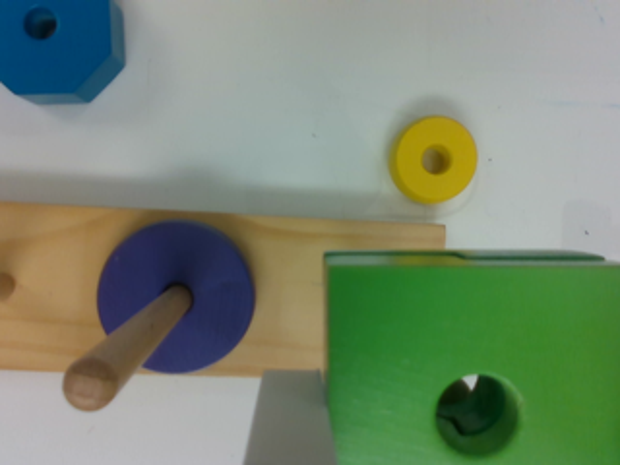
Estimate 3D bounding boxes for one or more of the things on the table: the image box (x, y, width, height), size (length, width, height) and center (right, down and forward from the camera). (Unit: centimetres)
1. yellow ring: [389, 116, 88, 87]; [4.6, 4.3, 1.9]; [6.6, -3.9, 32.8] cm

